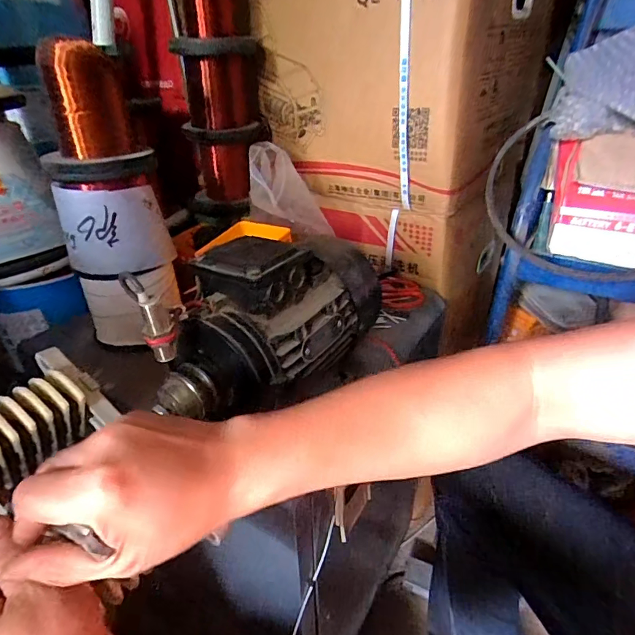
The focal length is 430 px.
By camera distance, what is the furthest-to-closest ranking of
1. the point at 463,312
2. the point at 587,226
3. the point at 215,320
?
the point at 463,312, the point at 587,226, the point at 215,320

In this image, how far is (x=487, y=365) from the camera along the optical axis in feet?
1.005

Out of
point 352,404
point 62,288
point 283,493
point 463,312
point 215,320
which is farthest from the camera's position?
point 463,312

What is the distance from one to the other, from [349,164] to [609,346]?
47.5cm

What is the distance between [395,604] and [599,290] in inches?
32.64

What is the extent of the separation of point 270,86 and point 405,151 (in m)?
0.226

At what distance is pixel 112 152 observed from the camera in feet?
1.563

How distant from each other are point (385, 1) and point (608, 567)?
0.656 meters

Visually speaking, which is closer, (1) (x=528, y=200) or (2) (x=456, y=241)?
(1) (x=528, y=200)

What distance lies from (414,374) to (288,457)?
11.1 cm

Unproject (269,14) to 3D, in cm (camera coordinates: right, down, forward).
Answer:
(-6.0, -38.0, 53.3)

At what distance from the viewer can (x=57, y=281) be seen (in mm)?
633

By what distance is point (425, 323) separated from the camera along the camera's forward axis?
633 mm

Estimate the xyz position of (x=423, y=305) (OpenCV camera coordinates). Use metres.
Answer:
(0.163, -0.018, 0.651)

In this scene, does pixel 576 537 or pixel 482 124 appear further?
pixel 482 124

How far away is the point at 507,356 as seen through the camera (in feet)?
1.007

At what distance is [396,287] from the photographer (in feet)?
2.253

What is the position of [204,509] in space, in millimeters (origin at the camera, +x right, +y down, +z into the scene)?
(-61, 104, 231)

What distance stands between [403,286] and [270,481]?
493 millimetres

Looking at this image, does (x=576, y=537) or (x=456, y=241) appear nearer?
(x=576, y=537)

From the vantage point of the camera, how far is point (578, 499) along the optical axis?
0.527m

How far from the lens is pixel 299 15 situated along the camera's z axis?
1.701ft

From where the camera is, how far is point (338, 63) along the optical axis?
557mm
